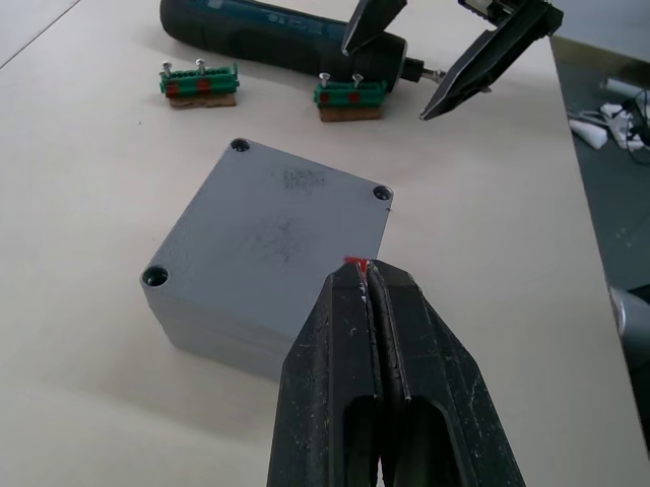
* **pixel (351, 199) or pixel (612, 381) farther away:** Pixel (612, 381)
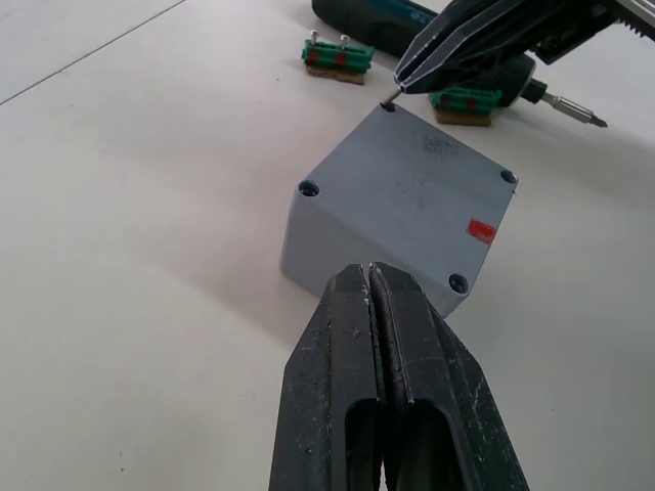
* **pixel (304, 372) or pixel (20, 475) farther away:** Pixel (20, 475)
